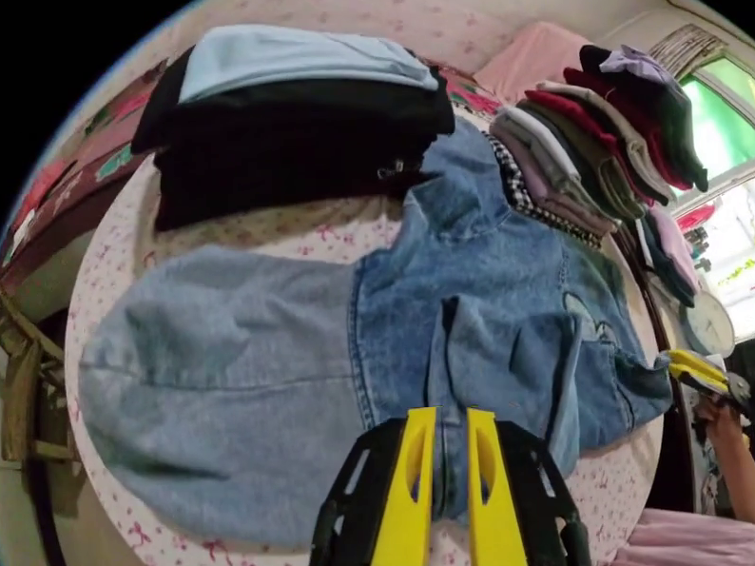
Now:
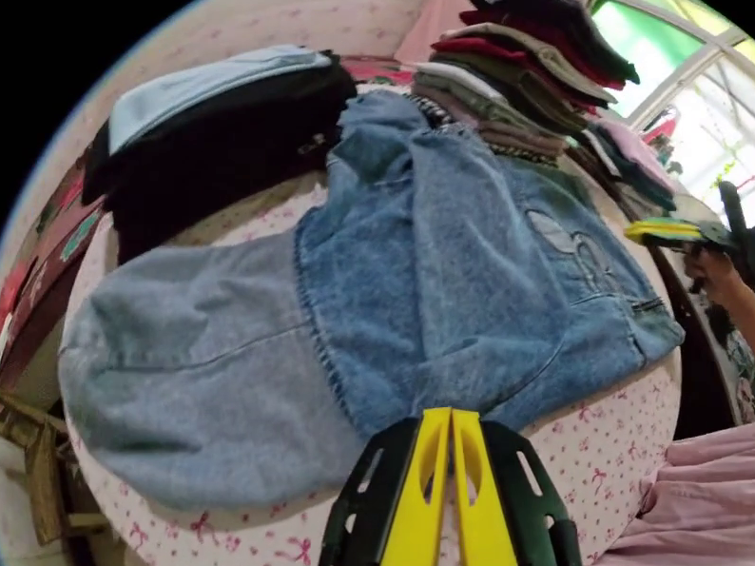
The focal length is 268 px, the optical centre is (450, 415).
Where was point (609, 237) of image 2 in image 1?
[627, 331]
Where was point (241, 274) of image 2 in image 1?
[292, 299]
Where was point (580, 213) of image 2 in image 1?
[608, 303]
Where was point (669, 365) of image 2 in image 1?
[647, 458]
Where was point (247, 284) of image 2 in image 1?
[298, 316]
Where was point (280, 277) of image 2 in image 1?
[334, 317]
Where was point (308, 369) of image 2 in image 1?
[351, 424]
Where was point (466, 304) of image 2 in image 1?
[497, 389]
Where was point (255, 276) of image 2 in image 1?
[307, 307]
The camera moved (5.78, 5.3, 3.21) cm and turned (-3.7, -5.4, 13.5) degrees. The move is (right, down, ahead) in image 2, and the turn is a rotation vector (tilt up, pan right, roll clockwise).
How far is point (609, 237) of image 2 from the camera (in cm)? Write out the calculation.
Match in image 1: (627, 331)
Lens distortion: too large to triangulate
Estimated depth ≈ 44.8 cm
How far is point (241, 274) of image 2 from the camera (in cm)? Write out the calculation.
Match in image 1: (292, 299)
Lens distortion: too large to triangulate
Estimated depth ≈ 20.9 cm
